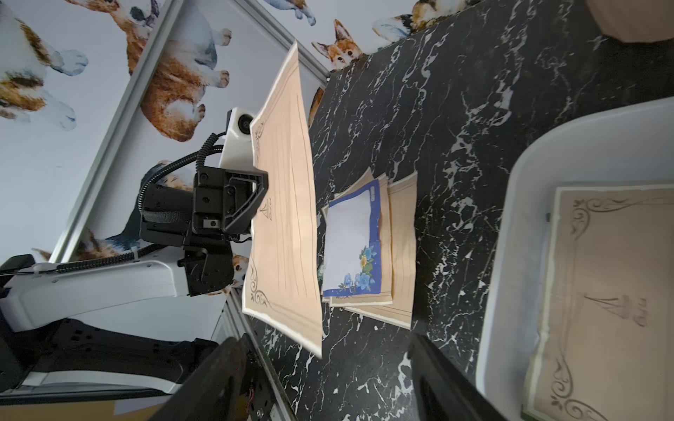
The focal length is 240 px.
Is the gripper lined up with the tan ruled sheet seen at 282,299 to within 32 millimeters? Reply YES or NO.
NO
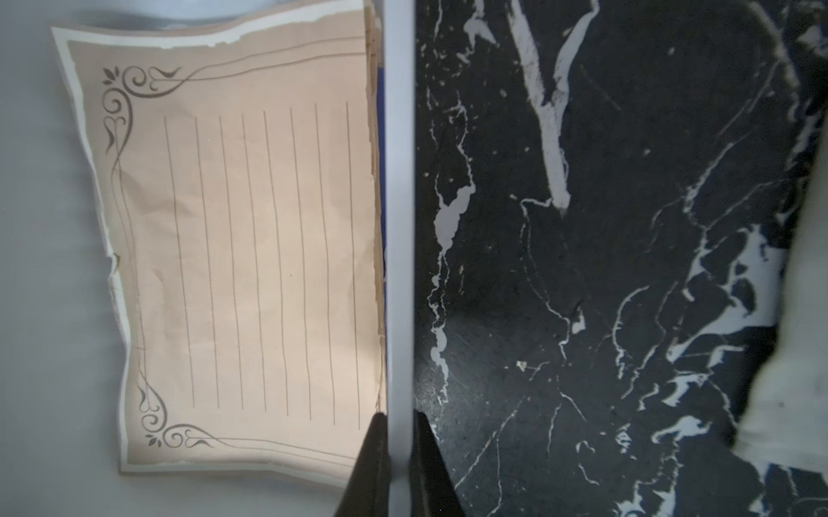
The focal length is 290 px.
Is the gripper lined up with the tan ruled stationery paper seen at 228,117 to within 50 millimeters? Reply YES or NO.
NO
